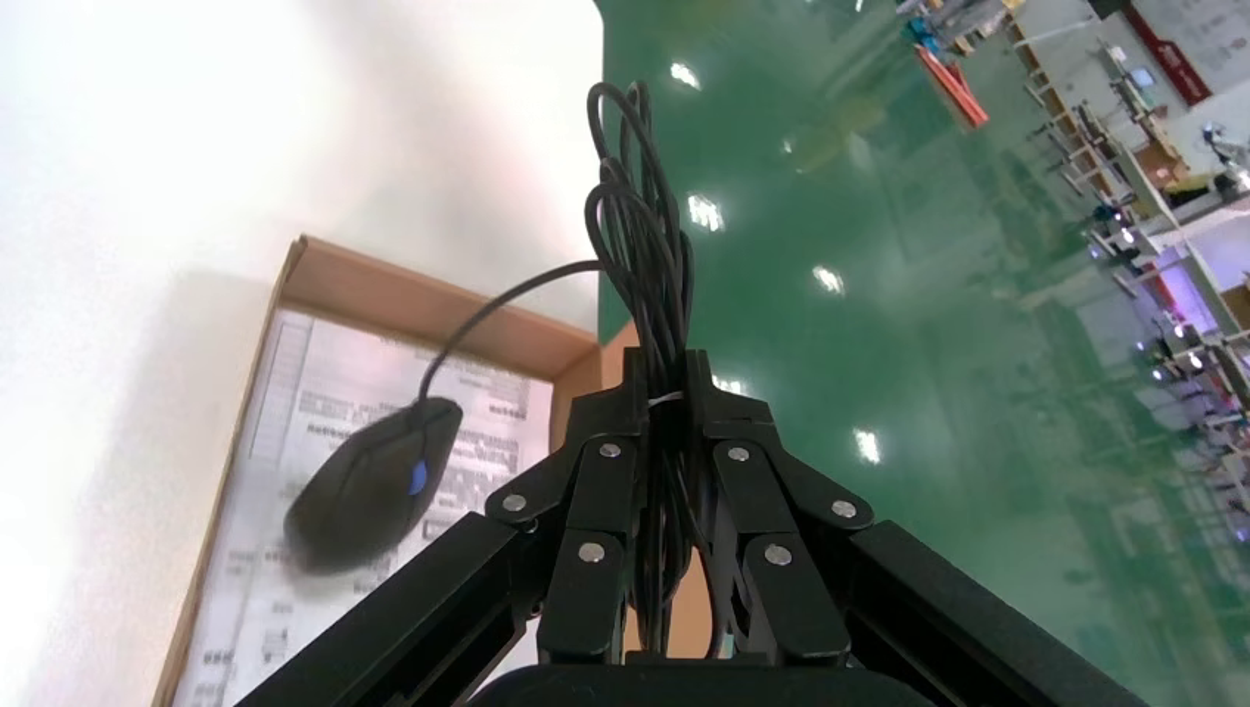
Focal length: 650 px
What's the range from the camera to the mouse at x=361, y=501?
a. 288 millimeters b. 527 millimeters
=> a
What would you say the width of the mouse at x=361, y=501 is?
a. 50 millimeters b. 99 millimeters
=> a
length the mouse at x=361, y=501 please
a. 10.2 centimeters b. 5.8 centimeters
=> a
